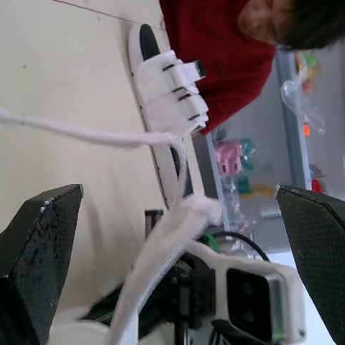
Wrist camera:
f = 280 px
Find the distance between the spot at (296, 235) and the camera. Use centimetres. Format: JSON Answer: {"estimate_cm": 9.1}
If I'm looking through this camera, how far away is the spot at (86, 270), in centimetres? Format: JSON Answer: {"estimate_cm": 18.7}
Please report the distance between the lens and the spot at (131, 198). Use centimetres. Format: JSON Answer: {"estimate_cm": 28.1}
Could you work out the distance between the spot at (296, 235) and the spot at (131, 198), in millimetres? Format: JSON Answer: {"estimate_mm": 206}
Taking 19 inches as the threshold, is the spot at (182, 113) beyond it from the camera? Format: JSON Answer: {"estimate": false}
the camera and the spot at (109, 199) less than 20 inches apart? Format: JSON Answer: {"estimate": true}
